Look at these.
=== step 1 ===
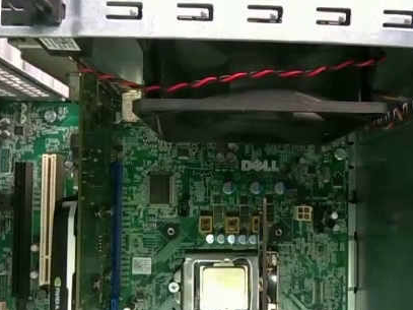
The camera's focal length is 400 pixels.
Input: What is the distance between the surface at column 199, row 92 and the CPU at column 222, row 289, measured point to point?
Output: Roughly 0.172m
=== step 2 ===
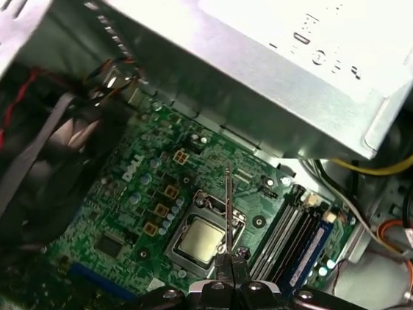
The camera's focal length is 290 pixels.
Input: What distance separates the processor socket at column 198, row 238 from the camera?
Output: Roughly 0.255m
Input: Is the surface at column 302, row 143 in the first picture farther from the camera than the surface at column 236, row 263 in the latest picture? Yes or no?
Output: Yes
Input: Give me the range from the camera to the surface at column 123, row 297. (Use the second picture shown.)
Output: Roughly 0.248m
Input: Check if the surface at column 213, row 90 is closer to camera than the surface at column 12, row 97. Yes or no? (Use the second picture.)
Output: No
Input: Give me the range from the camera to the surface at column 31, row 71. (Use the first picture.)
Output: Roughly 0.231m
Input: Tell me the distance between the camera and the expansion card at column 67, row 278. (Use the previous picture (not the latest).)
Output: Roughly 0.211m
